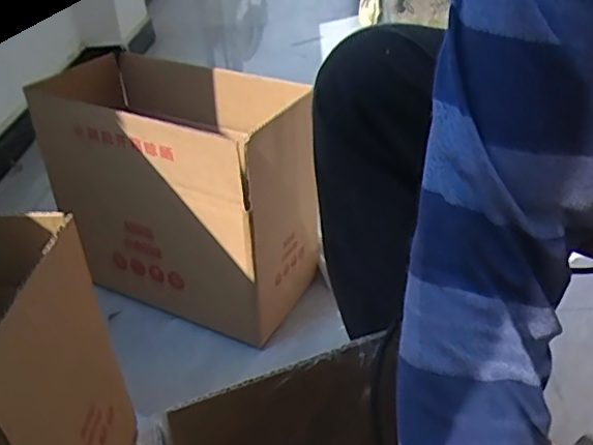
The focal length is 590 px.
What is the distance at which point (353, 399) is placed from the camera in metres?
0.429

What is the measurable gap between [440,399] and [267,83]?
896 mm

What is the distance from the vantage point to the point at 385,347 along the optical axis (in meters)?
0.408

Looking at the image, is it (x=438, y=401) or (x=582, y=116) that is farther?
(x=438, y=401)

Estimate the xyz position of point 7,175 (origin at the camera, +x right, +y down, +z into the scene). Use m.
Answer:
(-0.697, -0.114, 1.427)

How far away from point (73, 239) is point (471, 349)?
0.396 meters

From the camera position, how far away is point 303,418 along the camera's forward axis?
0.425m

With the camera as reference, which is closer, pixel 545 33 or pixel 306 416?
pixel 545 33

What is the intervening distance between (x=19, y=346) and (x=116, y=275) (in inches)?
14.18

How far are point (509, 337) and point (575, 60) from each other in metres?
0.137

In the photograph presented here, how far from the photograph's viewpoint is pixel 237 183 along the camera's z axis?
0.730 metres

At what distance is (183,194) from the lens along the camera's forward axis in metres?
0.779

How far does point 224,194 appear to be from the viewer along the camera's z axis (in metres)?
0.748

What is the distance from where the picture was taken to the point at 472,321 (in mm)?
305

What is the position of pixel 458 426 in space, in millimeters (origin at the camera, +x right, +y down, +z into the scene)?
(84, 106, 306)

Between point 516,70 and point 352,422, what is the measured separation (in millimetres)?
284

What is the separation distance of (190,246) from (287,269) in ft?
0.467

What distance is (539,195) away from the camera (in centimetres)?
28.8

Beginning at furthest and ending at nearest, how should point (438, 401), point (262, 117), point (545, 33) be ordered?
1. point (262, 117)
2. point (438, 401)
3. point (545, 33)

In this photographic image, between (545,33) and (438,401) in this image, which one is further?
(438,401)

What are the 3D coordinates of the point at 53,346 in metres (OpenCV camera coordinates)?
(-0.242, 0.123, 0.588)

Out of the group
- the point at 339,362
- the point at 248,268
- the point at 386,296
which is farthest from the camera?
the point at 248,268

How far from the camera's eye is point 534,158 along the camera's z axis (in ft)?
0.927
